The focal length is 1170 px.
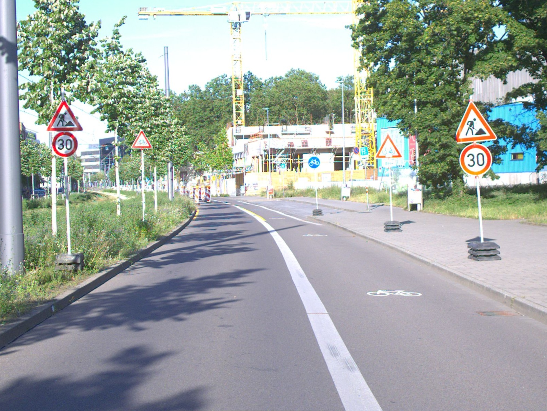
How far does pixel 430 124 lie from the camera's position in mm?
51835

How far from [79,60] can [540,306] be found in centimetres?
1295

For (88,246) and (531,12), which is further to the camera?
(531,12)

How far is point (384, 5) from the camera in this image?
54.7 m

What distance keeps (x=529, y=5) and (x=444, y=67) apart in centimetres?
559

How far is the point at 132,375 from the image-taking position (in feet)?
31.4

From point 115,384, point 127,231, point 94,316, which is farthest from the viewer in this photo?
point 127,231

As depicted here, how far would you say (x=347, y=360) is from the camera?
10420mm

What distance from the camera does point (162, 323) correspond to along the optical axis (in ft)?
43.0

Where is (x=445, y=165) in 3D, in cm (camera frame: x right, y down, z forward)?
(762, -175, 5184)

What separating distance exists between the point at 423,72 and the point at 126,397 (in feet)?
149

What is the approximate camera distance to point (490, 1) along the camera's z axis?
153 feet

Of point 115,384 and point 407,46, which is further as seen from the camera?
point 407,46

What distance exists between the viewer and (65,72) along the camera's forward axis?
75.7ft

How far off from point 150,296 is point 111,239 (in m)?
7.34

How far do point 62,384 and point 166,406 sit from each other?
1.17m

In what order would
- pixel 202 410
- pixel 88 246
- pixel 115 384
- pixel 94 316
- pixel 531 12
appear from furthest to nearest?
pixel 531 12 > pixel 88 246 > pixel 94 316 > pixel 115 384 > pixel 202 410

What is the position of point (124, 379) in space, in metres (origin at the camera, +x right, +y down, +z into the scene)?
(-1.20, 1.39, 9.44)

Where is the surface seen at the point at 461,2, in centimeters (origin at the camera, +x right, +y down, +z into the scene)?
(752, -805, 4693)

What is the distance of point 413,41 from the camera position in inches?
2059

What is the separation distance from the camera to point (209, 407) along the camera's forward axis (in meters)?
8.26

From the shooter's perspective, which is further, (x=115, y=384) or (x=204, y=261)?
(x=204, y=261)

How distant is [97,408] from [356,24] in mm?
52184
